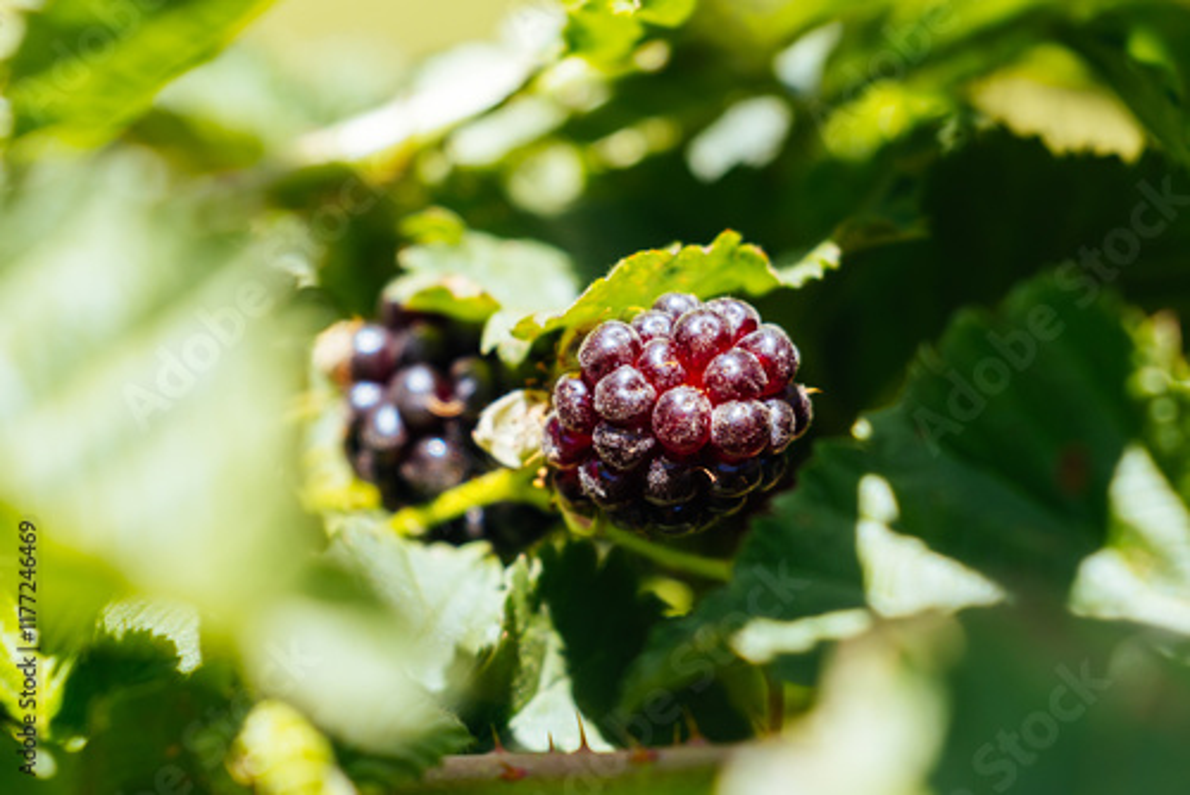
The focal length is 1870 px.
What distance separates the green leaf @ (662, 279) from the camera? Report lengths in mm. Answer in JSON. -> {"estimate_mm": 142}
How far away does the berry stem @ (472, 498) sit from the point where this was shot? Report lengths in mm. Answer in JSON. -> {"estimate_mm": 152}
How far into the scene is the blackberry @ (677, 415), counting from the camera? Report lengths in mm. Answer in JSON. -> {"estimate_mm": 135}
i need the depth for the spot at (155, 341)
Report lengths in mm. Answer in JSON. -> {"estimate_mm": 152}
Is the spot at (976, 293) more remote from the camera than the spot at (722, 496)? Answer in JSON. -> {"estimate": true}
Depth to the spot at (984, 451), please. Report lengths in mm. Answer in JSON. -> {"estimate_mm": 141}
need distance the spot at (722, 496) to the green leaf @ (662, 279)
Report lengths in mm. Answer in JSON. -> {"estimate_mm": 18}
